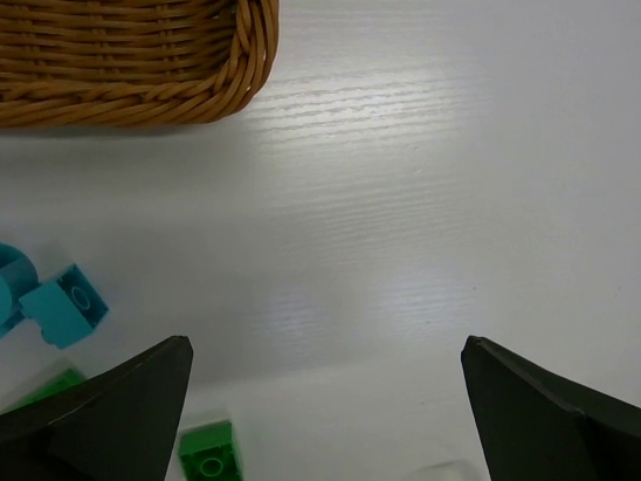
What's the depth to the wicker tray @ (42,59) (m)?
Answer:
The camera is 0.207 m from the wicker tray.
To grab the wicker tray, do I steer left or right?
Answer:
The answer is left.
